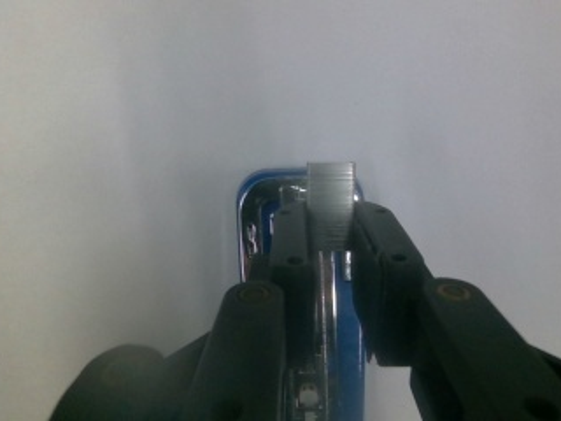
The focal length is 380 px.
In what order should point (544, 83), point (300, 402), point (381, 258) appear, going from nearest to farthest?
point (381, 258)
point (300, 402)
point (544, 83)

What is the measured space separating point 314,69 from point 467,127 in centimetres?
7.6

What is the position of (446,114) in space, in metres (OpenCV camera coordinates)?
(0.077, -0.044, 0.173)

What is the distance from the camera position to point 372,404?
0.181m

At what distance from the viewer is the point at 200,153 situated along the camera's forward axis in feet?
0.589

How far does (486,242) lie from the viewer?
0.175 m

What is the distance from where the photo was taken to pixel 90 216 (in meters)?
0.183

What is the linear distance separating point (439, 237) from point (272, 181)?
0.083m

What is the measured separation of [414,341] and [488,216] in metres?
0.125

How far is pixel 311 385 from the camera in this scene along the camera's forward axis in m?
0.146

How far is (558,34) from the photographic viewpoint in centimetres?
16.9

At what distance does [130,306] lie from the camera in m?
0.184

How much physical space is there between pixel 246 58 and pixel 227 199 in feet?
0.215

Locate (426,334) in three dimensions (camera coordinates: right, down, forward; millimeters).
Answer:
(26, 22, 67)

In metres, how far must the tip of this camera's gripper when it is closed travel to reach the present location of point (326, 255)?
0.008

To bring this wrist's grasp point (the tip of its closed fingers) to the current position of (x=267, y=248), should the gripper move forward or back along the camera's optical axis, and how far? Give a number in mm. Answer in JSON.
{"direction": "forward", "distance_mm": 50}

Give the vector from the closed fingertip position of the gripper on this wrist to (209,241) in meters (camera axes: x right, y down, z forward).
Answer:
(-0.047, 0.008, 0.069)

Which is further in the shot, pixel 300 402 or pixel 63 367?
pixel 63 367

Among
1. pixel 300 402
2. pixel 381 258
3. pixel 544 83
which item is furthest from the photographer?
pixel 544 83

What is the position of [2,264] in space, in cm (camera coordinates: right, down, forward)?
(-13.3, 2.6, 18.7)

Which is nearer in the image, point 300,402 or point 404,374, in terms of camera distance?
point 300,402

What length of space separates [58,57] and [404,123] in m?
0.164

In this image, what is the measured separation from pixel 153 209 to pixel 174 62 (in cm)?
6.9

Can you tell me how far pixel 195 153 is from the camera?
0.180 meters

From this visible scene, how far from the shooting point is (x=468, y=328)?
0.059 m

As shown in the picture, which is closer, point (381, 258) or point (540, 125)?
point (381, 258)

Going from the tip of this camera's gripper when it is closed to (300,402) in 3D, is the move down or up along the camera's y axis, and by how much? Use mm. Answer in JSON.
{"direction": "down", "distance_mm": 67}
